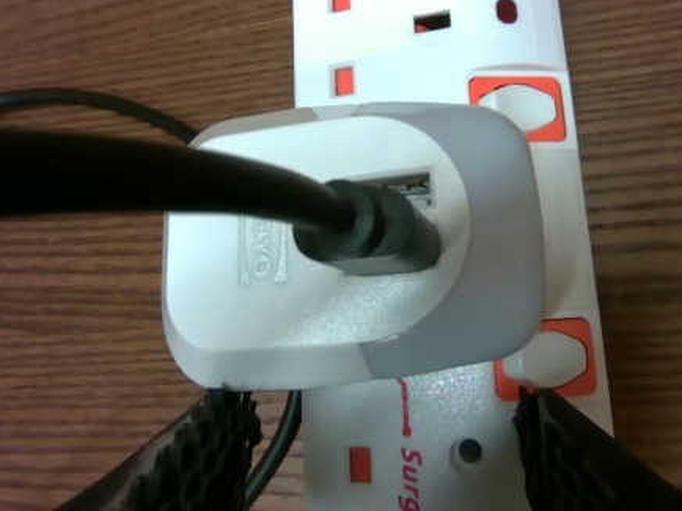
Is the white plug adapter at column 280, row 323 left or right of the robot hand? Left
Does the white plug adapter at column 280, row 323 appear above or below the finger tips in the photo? Above
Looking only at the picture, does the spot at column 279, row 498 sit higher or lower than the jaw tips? Lower
